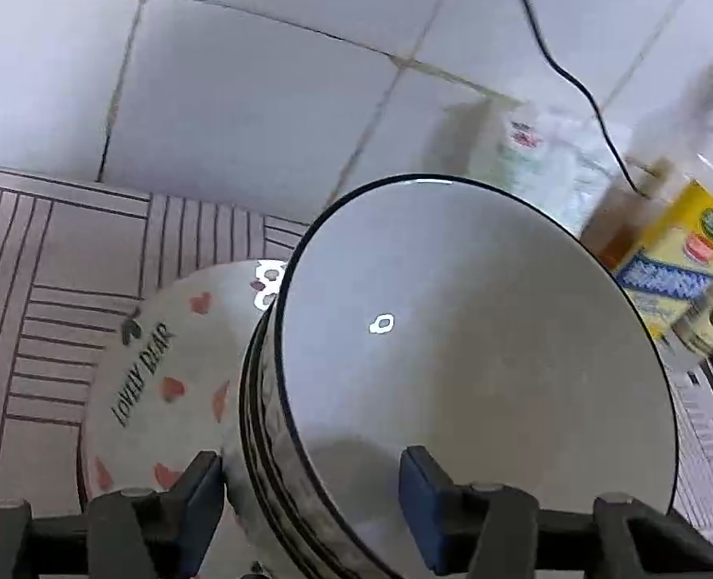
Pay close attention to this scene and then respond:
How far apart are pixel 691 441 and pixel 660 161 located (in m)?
0.227

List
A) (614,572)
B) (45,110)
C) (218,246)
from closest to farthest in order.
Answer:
(614,572) → (45,110) → (218,246)

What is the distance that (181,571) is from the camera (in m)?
0.089

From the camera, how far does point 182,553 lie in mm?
90

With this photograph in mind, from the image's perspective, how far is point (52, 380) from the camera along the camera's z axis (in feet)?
0.832

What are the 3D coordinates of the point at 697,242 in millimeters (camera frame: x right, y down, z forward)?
(251, -40, 381)

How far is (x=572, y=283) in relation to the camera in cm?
18.7

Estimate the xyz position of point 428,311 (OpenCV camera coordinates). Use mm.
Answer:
(23, 7, 189)

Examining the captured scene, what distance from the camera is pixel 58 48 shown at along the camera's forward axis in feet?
0.909

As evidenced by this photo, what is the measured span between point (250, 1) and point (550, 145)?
201 mm

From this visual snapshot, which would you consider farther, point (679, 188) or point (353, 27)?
point (679, 188)

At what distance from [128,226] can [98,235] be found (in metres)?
0.021

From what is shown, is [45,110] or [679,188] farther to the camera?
[679,188]

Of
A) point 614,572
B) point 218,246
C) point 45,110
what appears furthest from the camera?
point 218,246

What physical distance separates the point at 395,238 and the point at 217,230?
223 millimetres

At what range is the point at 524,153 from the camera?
0.351 m

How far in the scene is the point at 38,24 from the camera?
10.38 inches

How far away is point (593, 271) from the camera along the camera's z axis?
0.609 ft

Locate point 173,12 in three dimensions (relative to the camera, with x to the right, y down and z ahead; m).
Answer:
(-0.093, -0.150, 0.279)

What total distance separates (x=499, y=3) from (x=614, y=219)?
8.54 inches

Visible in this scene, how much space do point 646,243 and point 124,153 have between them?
1.195 feet

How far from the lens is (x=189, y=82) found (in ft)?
1.025

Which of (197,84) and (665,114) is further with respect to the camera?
(665,114)
